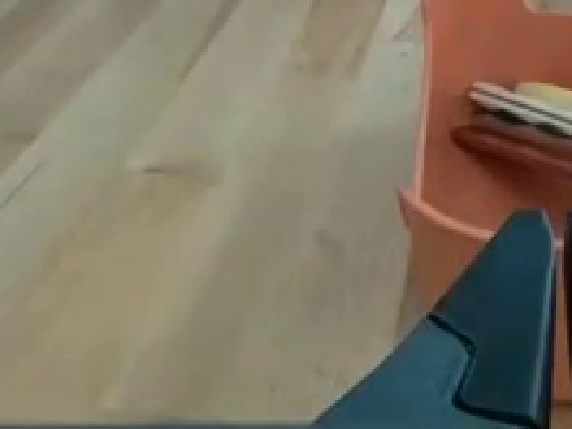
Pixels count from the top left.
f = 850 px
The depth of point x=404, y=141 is 0.396 m.
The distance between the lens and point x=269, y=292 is 0.327 m.
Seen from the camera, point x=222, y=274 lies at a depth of 0.337 m.
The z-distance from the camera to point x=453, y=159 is 0.369 m.
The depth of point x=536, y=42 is 0.393 m.
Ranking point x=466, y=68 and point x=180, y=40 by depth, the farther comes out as point x=180, y=40.
